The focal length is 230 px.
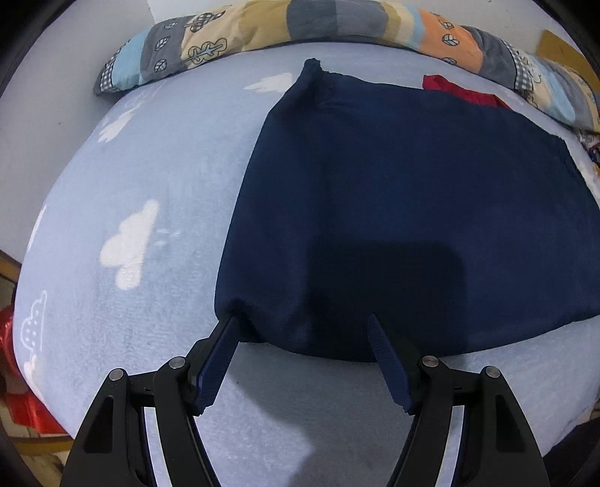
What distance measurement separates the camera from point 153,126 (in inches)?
10.63

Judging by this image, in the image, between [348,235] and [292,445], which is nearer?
[292,445]

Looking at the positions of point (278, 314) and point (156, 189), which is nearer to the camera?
point (278, 314)

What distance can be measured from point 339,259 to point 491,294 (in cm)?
11.0

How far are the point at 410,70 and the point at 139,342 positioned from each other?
521 millimetres

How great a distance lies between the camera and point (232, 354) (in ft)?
0.32

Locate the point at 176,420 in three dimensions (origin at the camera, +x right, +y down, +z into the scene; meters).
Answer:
(-0.034, 0.045, 0.045)

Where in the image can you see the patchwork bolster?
(300, 22)

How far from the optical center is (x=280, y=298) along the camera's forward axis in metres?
0.13

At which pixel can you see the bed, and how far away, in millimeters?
[150, 180], 206 millimeters

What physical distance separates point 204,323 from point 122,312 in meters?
0.09

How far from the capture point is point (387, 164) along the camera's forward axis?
16.7 cm

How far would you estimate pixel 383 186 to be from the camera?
0.520ft

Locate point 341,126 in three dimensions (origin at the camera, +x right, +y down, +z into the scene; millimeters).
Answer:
(38, -117, 187)

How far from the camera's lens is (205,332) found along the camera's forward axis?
139 mm

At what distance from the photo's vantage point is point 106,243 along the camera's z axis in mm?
181

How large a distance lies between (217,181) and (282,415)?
185 millimetres

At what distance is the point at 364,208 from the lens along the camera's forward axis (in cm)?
15.2
